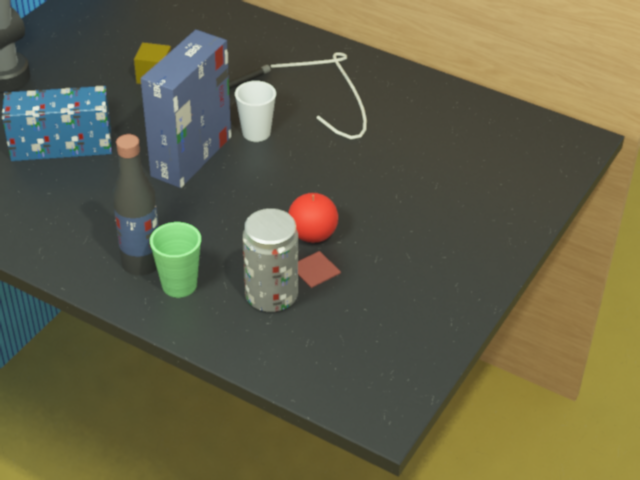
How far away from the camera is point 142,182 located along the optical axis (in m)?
1.75

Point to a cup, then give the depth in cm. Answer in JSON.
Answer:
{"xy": [177, 257], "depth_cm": 175.5}

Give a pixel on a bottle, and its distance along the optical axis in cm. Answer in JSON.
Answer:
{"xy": [134, 210], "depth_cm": 176.7}

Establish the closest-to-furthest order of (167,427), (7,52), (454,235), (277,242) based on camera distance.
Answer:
1. (277,242)
2. (454,235)
3. (7,52)
4. (167,427)

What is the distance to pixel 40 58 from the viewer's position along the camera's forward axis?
225.1cm

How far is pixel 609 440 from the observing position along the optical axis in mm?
2603

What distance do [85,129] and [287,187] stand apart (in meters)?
0.34

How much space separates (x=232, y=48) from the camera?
2.28 meters

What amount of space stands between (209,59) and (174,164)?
0.572 ft

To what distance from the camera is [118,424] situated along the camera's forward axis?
2.61m

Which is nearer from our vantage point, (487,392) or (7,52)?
(7,52)

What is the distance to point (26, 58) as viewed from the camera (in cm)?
219.6

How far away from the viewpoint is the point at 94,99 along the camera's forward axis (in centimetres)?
201.2

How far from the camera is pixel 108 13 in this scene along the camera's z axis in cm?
235.9

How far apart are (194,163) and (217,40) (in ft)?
0.66

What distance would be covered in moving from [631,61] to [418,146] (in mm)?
385

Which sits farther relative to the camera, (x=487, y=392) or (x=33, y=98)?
(x=487, y=392)

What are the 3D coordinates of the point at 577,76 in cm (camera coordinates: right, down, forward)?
(44.7, -28.4, 217.2)

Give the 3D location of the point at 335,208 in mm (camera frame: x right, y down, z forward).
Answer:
(23, -48, 1895)
